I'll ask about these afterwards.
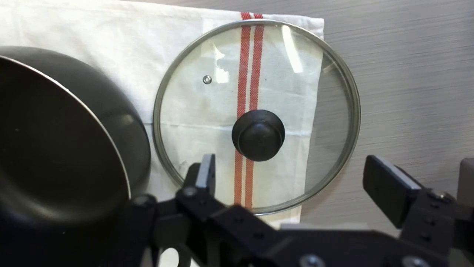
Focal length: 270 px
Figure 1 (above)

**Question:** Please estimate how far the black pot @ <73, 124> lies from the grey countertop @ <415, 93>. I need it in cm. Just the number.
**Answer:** 41.5

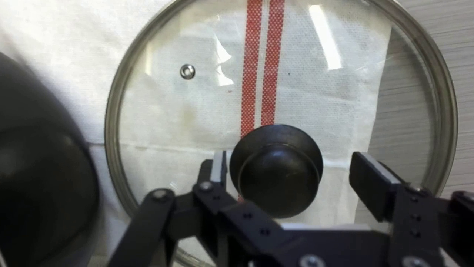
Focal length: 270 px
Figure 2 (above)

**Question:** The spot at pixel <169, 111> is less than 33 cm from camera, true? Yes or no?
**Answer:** yes

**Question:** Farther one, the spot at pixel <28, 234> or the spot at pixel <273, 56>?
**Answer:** spot at pixel <273, 56>

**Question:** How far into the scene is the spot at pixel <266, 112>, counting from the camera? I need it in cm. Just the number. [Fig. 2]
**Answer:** 19.7

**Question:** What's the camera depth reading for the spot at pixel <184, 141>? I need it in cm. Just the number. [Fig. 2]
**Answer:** 20.8

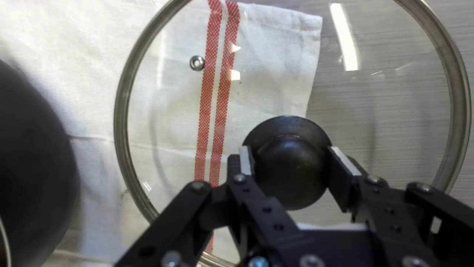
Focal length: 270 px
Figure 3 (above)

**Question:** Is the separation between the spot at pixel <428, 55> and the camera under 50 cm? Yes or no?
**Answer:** yes

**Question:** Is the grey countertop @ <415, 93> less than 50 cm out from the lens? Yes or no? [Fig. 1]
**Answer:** yes

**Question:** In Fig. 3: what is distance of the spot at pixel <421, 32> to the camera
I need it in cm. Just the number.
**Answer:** 21.6

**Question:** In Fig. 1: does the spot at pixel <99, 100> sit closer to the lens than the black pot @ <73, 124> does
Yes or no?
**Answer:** yes

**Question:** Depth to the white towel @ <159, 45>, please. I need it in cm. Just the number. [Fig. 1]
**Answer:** 30.6

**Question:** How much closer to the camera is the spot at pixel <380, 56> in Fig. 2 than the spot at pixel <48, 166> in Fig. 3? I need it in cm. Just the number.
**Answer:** 3.2

